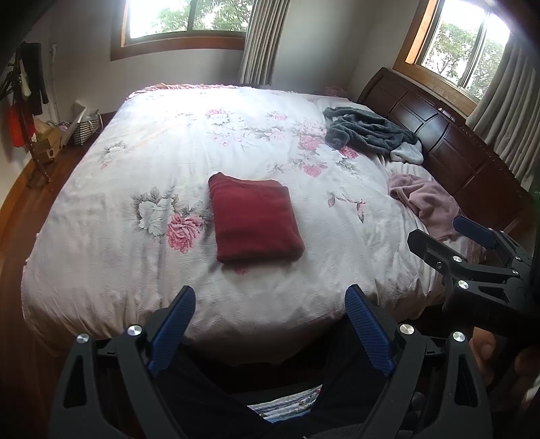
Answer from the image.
Which is the smaller physical object here, the dark red knitted garment seen at x=253, y=217 or the printed pink rose seen at x=182, y=230?
Answer: The printed pink rose.
left or right: which way must the printed pink rose seen at x=182, y=230 shift to be centred horizontally in the frame?
Answer: Right.
Express, in the camera's frame, the shift needed to bring the dark red knitted garment seen at x=253, y=217 to the location of the printed pink rose seen at x=182, y=230: left/right, up/down, forward/back.
Answer: 7.6 in to the left, 1.4 in down, 0.9 in back.
